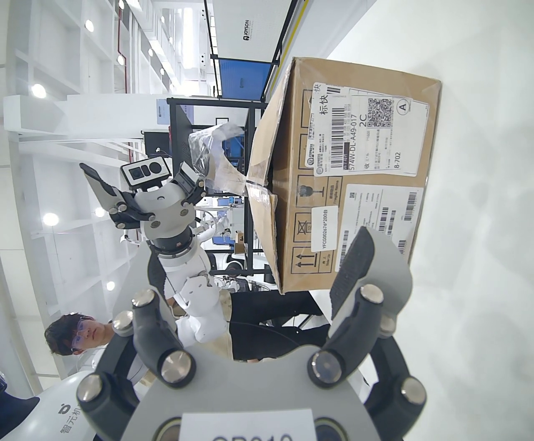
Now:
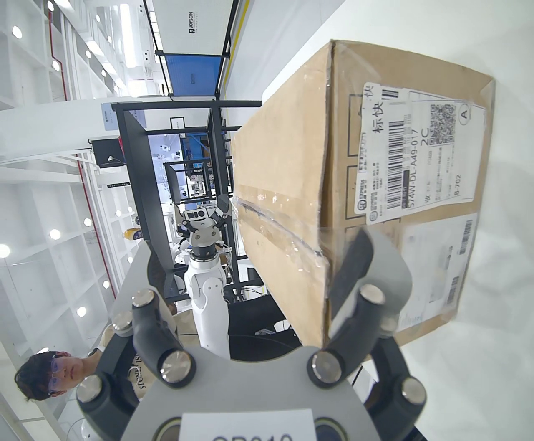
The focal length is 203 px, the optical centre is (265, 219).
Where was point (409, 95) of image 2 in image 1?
[349, 91]
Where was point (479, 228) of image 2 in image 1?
[426, 201]
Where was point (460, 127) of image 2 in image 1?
[399, 116]
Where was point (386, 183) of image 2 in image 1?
[330, 149]
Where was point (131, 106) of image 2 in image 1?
[182, 101]
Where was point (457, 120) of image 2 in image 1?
[395, 110]
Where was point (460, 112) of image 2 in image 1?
[398, 105]
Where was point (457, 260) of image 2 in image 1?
[403, 225]
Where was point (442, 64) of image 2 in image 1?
[380, 71]
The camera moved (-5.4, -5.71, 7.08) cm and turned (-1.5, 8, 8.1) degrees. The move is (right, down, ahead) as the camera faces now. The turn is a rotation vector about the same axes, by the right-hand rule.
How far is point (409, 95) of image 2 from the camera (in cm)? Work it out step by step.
In image 1: (349, 91)
Lens distortion: too large to triangulate
Estimated depth: about 11.9 cm
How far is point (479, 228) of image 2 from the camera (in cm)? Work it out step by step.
In image 1: (426, 201)
Lens distortion: too large to triangulate
Estimated depth: about 17.6 cm
